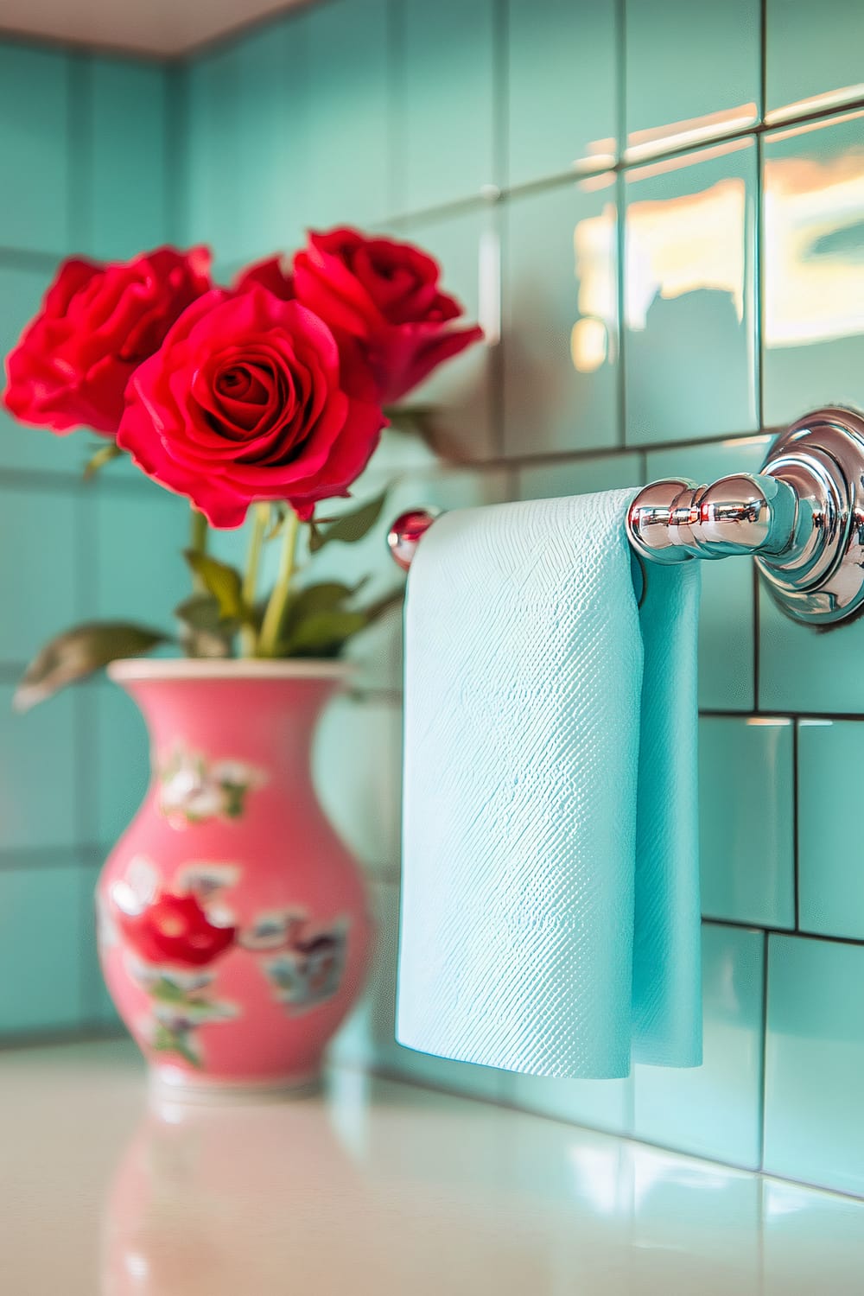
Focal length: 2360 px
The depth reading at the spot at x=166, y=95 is 52 inches.
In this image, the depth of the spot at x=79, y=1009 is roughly 50 inches.
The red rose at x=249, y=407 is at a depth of 40 inches.
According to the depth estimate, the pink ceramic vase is 42 inches from the camera.
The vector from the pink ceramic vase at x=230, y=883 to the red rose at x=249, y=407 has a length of 9 inches.
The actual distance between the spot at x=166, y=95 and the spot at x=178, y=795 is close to 17 inches.
